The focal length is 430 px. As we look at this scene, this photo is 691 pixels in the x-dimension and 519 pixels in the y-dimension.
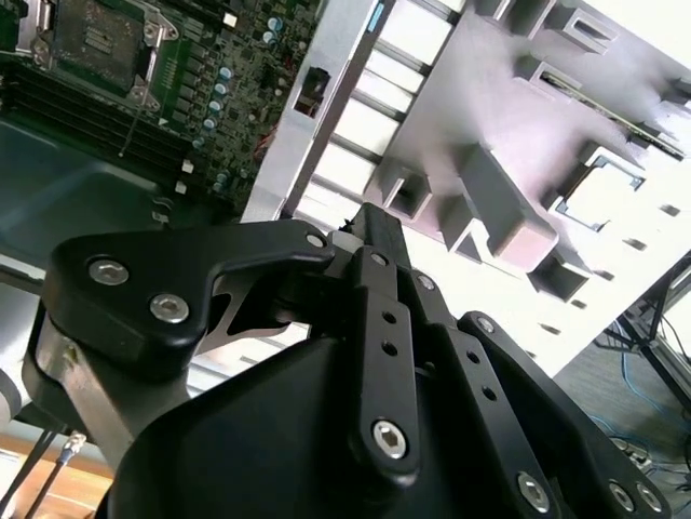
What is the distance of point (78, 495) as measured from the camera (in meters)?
0.84

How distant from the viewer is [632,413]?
173.7 centimetres

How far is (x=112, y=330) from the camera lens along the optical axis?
0.07 m

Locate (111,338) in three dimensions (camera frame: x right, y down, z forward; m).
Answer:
(-0.037, 0.013, 0.068)

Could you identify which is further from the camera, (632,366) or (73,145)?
(632,366)

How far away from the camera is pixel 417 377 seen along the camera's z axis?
0.297 ft

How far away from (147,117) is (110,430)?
0.32 m

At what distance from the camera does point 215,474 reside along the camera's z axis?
0.05 m

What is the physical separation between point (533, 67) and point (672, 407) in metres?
1.98

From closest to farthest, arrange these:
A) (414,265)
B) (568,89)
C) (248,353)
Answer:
(568,89) → (414,265) → (248,353)

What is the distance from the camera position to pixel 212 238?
95 millimetres

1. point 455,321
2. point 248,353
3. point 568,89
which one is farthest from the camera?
point 248,353

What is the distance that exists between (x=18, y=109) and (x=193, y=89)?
0.468 feet

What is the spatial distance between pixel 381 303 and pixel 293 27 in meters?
0.27

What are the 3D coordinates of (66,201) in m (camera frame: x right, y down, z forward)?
(-0.197, -0.039, 0.301)

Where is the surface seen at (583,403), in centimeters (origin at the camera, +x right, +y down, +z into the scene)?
(97.6, 59.5, 172.6)

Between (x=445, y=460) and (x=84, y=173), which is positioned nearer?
(x=445, y=460)

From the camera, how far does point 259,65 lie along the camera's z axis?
0.31m

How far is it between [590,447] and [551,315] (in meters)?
0.40

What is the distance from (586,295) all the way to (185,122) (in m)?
0.41

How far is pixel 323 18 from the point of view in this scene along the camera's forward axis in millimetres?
163

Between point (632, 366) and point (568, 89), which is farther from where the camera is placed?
point (632, 366)

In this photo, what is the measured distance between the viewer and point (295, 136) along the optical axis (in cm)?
18.7
